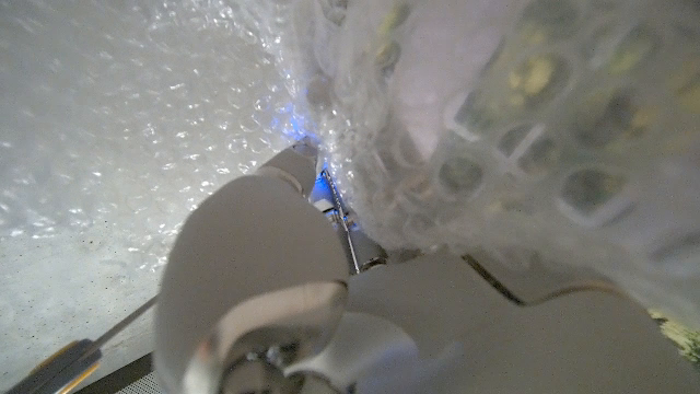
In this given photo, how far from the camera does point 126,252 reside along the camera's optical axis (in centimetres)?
75.6

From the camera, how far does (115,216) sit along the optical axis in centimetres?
67.5

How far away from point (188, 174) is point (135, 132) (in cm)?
16.7

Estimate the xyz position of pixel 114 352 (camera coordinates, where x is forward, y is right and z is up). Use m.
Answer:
(0.977, -0.925, -0.554)

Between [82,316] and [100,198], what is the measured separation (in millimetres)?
447

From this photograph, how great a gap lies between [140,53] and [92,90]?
0.120 m

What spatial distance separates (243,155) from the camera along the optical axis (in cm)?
81.4

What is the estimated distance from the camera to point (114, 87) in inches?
20.60

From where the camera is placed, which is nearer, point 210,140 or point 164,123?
point 164,123

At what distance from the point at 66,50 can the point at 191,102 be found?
216 millimetres

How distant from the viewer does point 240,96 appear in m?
0.695

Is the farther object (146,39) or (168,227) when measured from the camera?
(168,227)

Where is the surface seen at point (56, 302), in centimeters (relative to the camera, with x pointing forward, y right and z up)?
(71.1, -84.2, -26.8)

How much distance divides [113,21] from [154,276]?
0.735 meters

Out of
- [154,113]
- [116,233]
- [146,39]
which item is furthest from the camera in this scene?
[116,233]

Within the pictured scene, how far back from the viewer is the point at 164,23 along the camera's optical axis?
1.680 ft

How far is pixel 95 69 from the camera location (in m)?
0.490

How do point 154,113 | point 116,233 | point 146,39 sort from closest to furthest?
point 146,39, point 154,113, point 116,233

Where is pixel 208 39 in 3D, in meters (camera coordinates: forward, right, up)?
(0.574, -0.321, 0.353)

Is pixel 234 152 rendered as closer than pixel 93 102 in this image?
No

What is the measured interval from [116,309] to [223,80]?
82.8cm

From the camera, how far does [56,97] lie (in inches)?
18.86

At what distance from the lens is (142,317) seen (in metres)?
0.965
